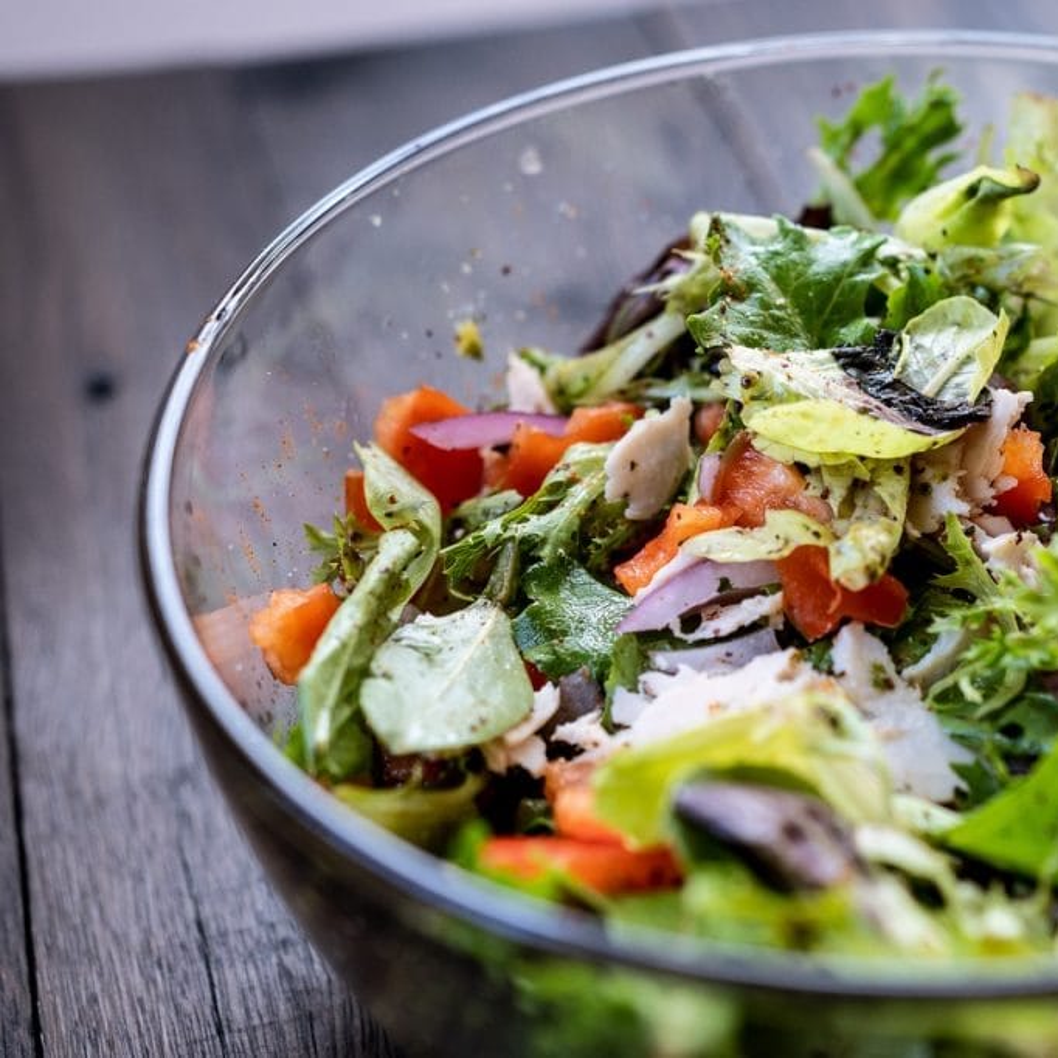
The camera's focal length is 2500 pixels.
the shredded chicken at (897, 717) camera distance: 39.8 centimeters
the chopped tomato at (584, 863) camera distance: 35.7 centimeters
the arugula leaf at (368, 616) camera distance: 41.9 centimeters
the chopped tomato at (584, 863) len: 2.9 centimeters
